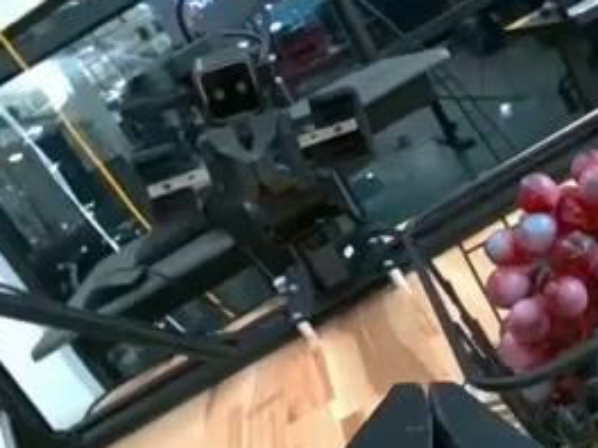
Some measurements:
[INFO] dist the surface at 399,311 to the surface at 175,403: 269 millimetres
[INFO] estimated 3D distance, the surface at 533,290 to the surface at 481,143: 3425 millimetres
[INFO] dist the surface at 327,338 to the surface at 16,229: 3540 millimetres
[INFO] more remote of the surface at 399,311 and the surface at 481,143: The surface at 481,143
